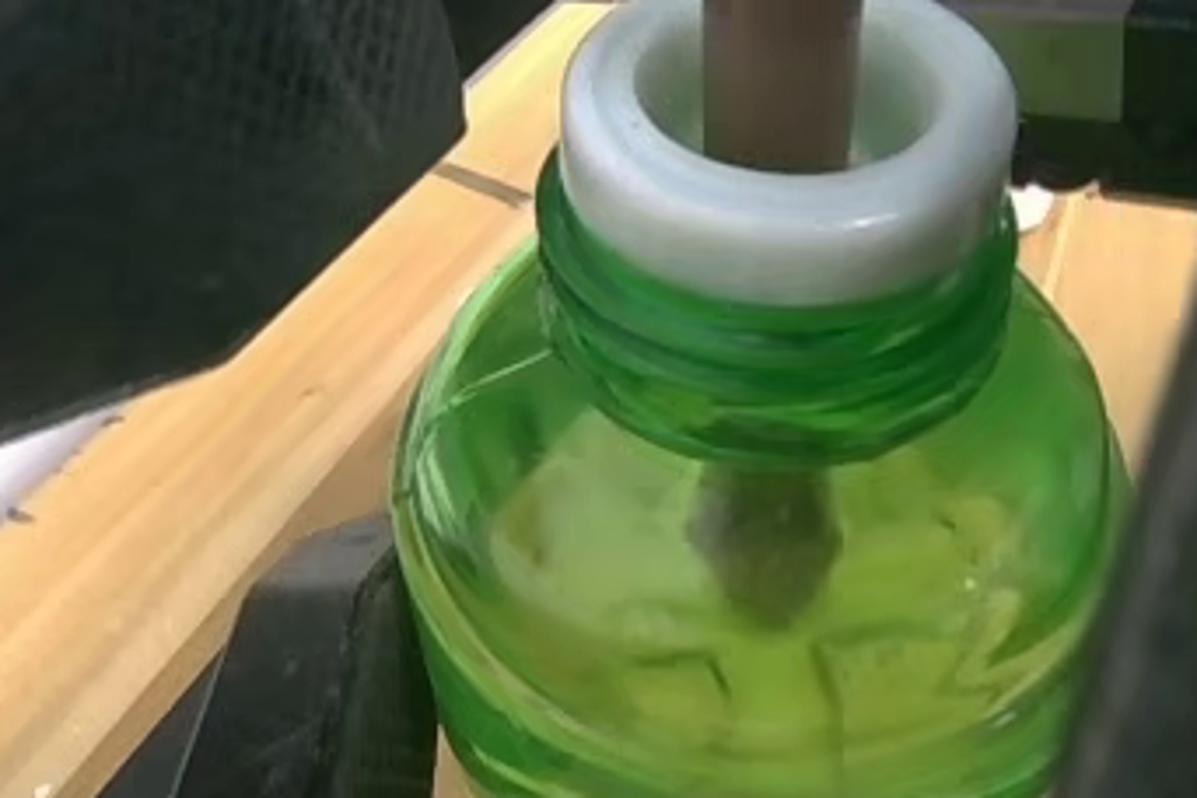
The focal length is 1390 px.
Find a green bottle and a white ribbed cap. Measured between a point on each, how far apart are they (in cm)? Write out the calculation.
Green bottle: pixel (764, 474), depth: about 6.5 cm
White ribbed cap: pixel (796, 239), depth: about 5.6 cm
Offset in the image plane: about 1.0 cm
Depth offset = 6.5 - 5.6 = 0.9 cm
Total distance = sqrt(offset in the image plane^2 + depth offset^2) = sqrt(1.0^2 + 0.9^2) = 1.3 cm
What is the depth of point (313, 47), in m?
0.07
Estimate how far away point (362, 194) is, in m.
0.08
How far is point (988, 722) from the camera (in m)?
0.07
